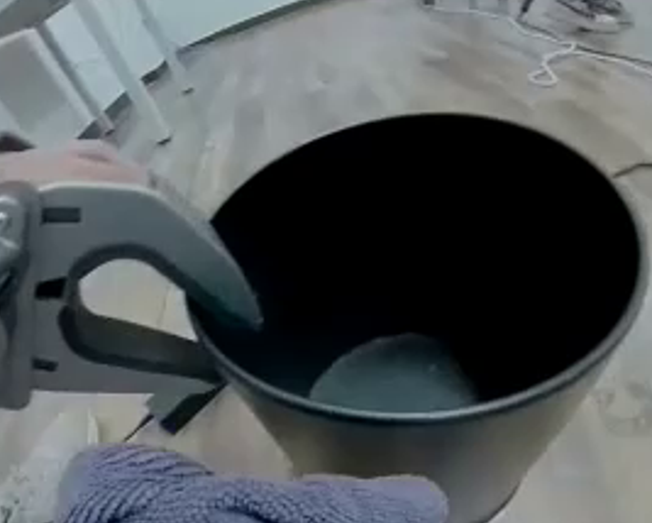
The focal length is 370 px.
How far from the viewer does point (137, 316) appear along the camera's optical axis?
23.62 inches

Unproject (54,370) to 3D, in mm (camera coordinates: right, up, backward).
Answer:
(-116, -41, -127)

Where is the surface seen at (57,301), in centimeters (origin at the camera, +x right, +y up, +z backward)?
(-10.3, -1.0, -12.0)

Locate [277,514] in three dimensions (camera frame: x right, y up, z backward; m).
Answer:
(-0.010, -0.059, -0.072)

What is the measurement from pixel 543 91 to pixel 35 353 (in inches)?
42.89

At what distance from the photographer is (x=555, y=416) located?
0.429 feet

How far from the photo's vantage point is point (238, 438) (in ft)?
1.224

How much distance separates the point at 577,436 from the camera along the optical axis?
29.7 cm

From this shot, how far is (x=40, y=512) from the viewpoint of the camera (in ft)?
0.859

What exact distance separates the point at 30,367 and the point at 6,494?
31.7 centimetres

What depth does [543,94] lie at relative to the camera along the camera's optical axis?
858 millimetres

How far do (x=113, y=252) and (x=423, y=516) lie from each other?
0.445 feet

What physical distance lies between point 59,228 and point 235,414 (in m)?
0.346

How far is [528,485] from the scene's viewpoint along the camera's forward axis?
0.902 feet

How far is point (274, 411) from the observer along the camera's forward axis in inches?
5.17

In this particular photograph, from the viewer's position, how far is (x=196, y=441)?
37.9cm

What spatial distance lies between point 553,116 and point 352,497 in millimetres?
913
